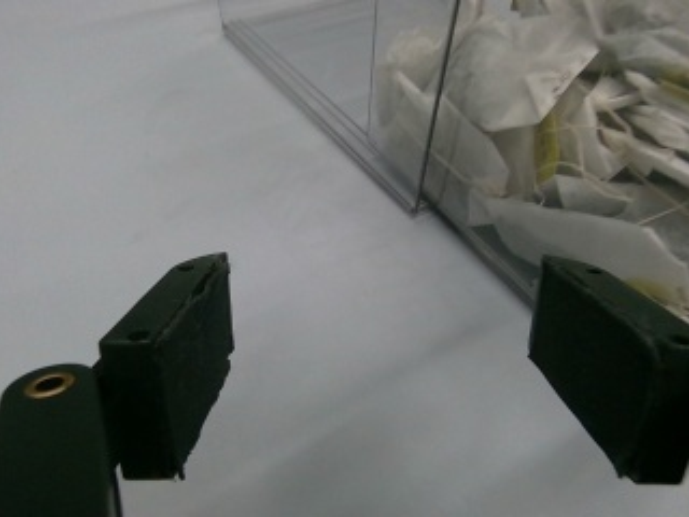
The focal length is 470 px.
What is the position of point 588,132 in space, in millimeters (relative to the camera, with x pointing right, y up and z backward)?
(65, 33, -125)

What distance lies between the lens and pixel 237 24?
0.942 ft

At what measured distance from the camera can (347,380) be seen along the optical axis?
5.67 inches

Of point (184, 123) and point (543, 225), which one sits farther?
point (184, 123)

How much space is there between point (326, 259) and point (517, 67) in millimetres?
88

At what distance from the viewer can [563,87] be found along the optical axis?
0.13m

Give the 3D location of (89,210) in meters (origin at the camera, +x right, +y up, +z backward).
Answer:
(-0.103, 0.020, -0.186)

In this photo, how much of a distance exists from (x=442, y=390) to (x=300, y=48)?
0.705 ft

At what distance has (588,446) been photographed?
0.13m

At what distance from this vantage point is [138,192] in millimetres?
193

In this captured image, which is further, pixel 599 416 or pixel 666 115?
pixel 666 115

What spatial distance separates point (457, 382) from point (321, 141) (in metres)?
0.13

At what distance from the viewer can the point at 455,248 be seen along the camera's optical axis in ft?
0.59

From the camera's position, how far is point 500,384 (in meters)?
0.14

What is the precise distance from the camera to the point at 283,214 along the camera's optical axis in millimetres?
188

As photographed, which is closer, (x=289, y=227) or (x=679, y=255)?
(x=679, y=255)

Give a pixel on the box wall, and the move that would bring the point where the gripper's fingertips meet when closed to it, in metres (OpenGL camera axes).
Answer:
(405, 119), offset (0.015, 0.059, -0.060)

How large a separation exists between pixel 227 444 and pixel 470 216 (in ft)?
0.36
